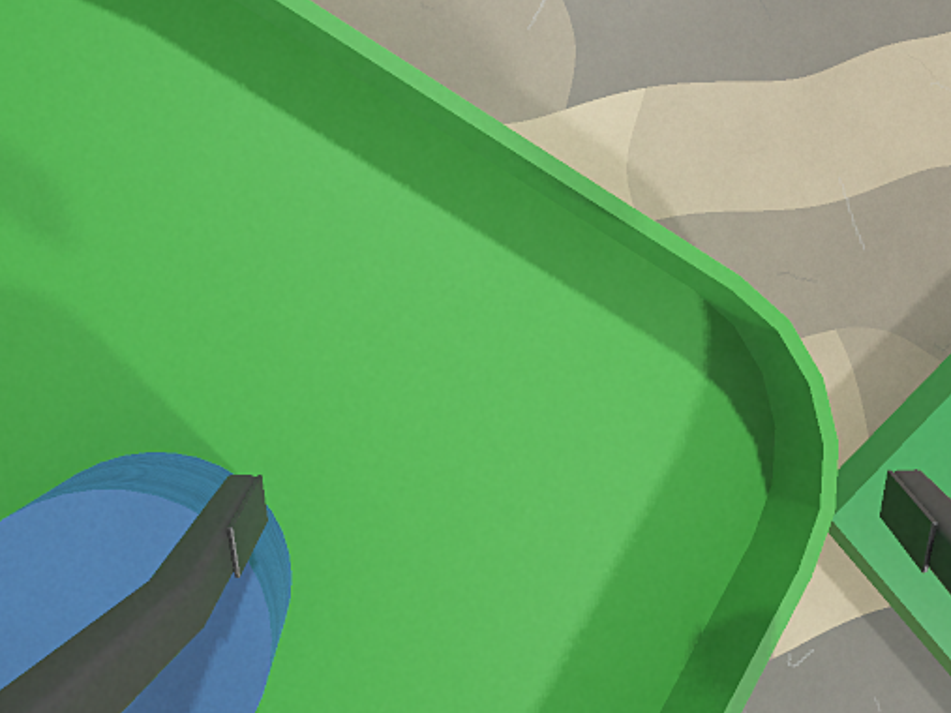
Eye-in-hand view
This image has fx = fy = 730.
The separation between the fingertips and the cylinder measures 0.087 m.
The approach-axis offset between the TCP and the tray at column 389, row 368 is 0.047 m.
The straight-line distance between the gripper tips and the spot at pixel column 578, row 580 is 0.062 m.
Aiming the end effector at the spot at pixel column 507, row 42 requires, in the camera image, a move up.
The side of the gripper that the tray at column 389, row 368 is on is the left.
The lateral move that lines the hand up with the spot at pixel column 507, row 42 is 0.012 m to the left.
